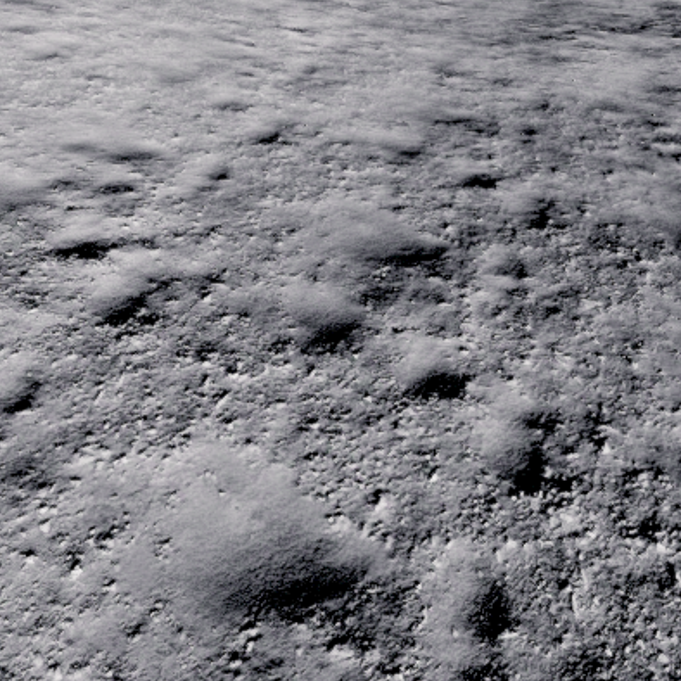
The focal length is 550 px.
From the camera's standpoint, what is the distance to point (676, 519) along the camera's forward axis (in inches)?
214

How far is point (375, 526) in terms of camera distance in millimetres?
4718

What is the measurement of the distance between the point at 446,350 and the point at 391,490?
179cm

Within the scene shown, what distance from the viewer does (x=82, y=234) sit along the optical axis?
6012mm

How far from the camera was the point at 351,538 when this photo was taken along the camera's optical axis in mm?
4607

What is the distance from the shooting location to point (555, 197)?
8649mm

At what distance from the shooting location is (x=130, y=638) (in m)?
3.80

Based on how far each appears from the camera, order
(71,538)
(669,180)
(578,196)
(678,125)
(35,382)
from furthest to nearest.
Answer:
(678,125) > (669,180) > (578,196) > (35,382) > (71,538)

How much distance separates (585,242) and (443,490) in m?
4.61

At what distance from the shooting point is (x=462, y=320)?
6.48 m

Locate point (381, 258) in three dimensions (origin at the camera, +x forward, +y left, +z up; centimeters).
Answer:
(690, -47, 104)

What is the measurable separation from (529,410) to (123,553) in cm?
393

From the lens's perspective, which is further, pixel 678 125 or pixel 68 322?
pixel 678 125

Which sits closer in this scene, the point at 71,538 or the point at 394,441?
the point at 71,538

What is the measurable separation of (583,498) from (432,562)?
5.17ft

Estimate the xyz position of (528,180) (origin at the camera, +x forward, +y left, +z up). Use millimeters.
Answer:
(8851, -2861, 2526)

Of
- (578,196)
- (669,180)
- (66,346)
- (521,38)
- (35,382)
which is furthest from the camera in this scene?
(521,38)

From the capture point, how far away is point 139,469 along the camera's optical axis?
4.52 m

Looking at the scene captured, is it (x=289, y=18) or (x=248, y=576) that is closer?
(x=248, y=576)

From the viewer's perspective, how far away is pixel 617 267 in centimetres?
775

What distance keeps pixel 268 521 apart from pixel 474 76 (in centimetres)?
1014

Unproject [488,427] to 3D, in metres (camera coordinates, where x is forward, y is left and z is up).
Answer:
(5.60, -1.34, -0.78)

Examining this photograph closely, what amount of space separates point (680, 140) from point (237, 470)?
10441 millimetres
